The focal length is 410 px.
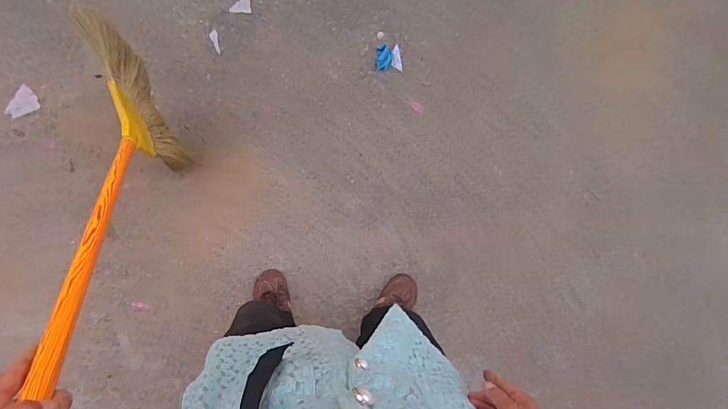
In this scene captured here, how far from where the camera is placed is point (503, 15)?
1.333m

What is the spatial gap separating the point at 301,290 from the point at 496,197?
66.3 cm

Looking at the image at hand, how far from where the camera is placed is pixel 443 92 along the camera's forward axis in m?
1.282

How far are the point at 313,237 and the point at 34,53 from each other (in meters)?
0.906

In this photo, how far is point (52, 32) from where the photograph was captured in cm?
104.4

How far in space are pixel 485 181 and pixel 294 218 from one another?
23.46 inches

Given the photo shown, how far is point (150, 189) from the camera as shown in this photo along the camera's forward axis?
3.686 feet

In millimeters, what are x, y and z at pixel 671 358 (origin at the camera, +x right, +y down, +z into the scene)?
(1026, 519, 1473)

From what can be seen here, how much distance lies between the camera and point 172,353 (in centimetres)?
113.6

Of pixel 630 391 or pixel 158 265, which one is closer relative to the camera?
pixel 158 265

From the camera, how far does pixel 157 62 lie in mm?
1118

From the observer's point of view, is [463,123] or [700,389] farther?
[700,389]

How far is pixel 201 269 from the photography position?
44.69 inches

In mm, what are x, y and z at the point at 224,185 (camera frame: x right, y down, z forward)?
(-409, -54, 1173)

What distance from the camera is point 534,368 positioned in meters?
1.344

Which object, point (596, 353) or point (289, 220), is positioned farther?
point (596, 353)

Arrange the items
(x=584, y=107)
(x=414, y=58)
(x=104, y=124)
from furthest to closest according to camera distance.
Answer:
(x=584, y=107)
(x=414, y=58)
(x=104, y=124)

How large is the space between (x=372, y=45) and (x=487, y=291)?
82.9 cm

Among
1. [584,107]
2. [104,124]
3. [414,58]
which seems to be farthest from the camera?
[584,107]

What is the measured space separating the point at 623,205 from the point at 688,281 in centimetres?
39.5

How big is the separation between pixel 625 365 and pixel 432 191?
87.4 centimetres

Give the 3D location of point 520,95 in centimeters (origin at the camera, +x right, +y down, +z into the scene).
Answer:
(48.7, -34.3, 133.5)

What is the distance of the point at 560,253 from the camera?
1.384 meters
